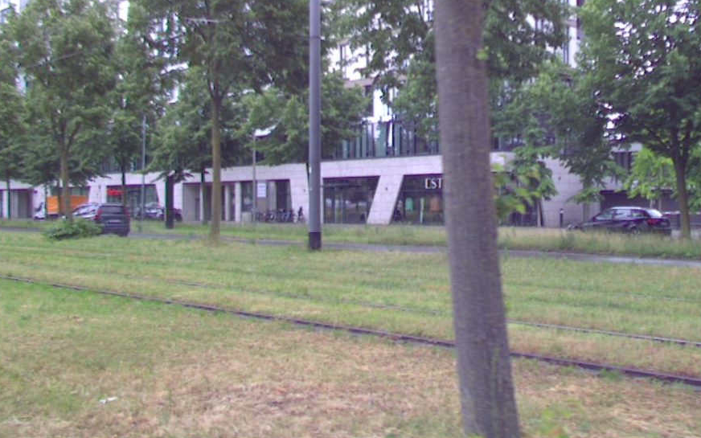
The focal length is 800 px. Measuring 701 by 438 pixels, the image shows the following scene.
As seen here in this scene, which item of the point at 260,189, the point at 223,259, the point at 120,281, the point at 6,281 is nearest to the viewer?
the point at 120,281

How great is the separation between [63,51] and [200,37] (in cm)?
786

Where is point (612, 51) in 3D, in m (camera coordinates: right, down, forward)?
(8.49, -5.26, 24.90)

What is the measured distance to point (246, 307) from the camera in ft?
34.1

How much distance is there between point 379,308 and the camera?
33.3 feet

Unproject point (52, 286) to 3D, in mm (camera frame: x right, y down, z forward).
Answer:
(-4835, 1065, 14010)

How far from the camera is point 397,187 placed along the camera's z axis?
5470 cm

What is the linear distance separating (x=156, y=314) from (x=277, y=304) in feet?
5.05

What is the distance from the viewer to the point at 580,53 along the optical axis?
1071 inches

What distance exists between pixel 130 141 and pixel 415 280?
4133cm

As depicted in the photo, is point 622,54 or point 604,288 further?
point 622,54

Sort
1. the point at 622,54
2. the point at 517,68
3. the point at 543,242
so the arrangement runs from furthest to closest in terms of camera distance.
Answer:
1. the point at 622,54
2. the point at 543,242
3. the point at 517,68

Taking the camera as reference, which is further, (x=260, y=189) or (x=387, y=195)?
(x=260, y=189)

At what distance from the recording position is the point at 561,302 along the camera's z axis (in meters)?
10.6

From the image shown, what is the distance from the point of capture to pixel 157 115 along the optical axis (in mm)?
54165

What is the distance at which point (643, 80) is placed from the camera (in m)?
24.6

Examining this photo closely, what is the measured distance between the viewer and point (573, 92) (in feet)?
84.9

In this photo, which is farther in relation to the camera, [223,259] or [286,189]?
[286,189]

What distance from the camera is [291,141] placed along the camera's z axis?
122ft

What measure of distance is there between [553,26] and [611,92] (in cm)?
1000

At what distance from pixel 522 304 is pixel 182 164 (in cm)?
3739

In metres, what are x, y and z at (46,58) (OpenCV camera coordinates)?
(-11.30, -5.91, 31.69)

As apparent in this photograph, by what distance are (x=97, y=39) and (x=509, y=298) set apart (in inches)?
968
